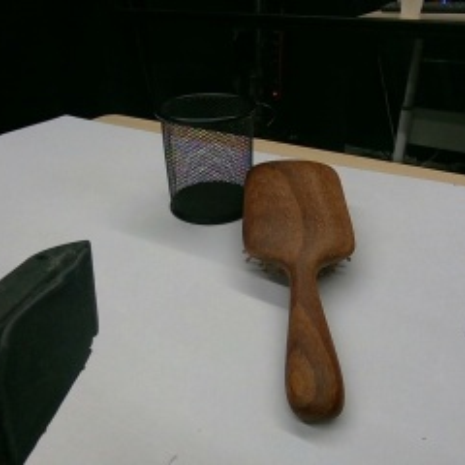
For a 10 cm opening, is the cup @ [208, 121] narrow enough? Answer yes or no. Yes
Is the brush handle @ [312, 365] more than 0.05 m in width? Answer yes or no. No
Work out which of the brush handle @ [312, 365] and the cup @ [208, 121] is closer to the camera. The brush handle
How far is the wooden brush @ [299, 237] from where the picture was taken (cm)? Roughly 29.4 cm
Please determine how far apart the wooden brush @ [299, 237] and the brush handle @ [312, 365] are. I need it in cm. Roughly 10.1 cm
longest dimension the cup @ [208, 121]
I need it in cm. Roughly 12.7 cm
